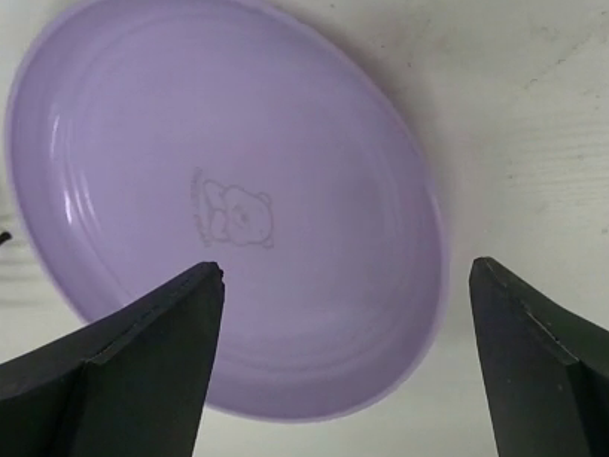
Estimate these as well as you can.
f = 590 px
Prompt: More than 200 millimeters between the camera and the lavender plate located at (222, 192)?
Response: Yes

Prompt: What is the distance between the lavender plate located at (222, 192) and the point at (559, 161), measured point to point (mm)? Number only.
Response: 138

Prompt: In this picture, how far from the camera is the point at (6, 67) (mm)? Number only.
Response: 275

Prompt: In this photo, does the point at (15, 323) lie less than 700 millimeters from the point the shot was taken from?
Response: Yes

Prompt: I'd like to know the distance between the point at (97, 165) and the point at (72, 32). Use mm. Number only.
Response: 64

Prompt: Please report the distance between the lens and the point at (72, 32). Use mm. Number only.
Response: 239

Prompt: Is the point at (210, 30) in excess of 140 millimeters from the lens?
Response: Yes

